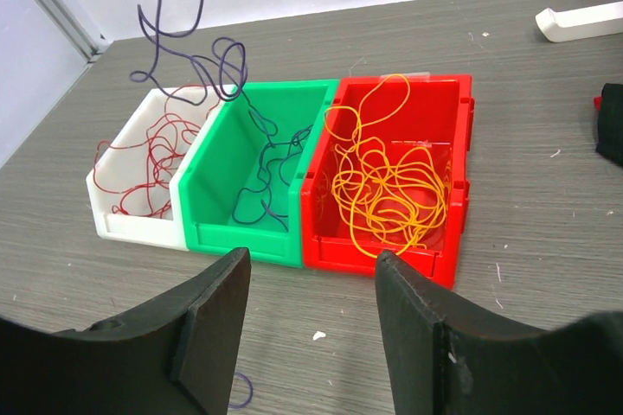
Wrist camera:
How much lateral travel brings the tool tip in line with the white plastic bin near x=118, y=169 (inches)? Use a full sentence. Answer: The lateral offset of the white plastic bin near x=118, y=169 from the gripper fingertips is 8.4 in to the left.
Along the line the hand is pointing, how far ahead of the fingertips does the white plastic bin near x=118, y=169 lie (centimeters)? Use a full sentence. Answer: The forward offset of the white plastic bin near x=118, y=169 from the gripper's fingertips along the gripper's pointing direction is 21.5 cm.
